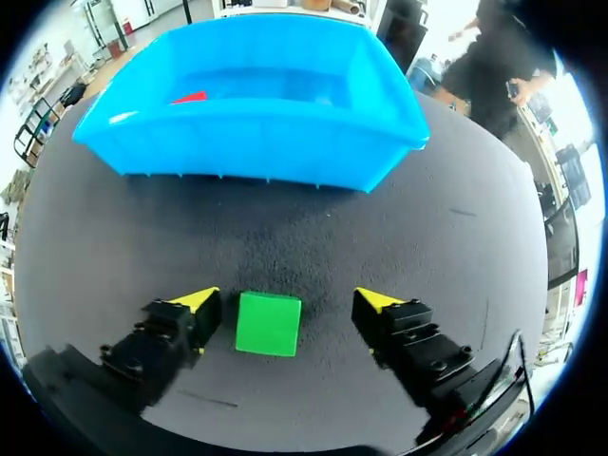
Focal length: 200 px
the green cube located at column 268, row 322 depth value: 8.8 centimeters
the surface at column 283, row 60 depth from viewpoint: 16.8 centimeters
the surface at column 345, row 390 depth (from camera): 9.8 centimeters
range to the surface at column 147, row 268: 11.6 centimeters
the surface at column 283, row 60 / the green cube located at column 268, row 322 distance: 23.9 centimeters
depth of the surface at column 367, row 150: 9.4 centimeters
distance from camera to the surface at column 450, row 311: 11.7 centimeters
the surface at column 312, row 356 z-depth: 10.6 centimeters
